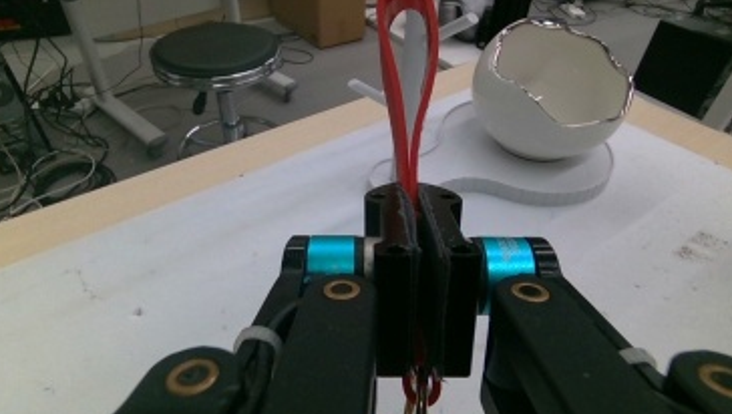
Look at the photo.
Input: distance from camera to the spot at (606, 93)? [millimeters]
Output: roughly 393 mm
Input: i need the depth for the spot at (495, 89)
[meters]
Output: roughly 0.364 m
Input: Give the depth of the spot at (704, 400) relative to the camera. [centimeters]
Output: roughly 5.3 cm
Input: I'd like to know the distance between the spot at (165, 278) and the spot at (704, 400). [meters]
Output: roughly 0.308 m
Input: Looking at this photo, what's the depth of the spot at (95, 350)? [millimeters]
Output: roughly 260 mm
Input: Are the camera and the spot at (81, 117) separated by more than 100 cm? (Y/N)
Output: Y
